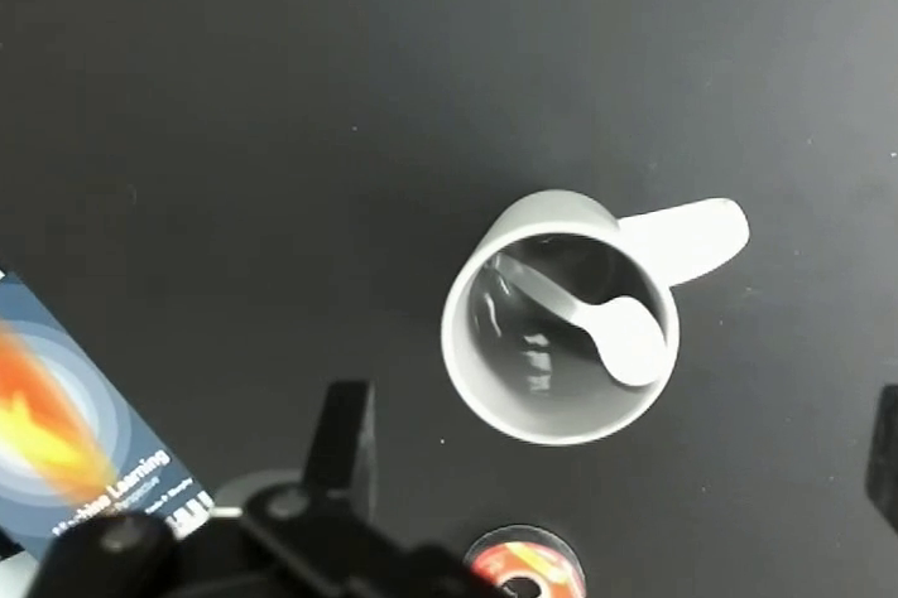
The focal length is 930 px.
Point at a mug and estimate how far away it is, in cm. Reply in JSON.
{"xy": [526, 370], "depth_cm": 40.3}
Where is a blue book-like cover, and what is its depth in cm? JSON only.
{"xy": [3, 401], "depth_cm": 76.5}
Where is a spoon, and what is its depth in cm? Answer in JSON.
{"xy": [620, 326], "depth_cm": 35.0}
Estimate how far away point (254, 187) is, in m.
0.459
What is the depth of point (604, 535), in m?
0.494
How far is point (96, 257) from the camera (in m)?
0.478
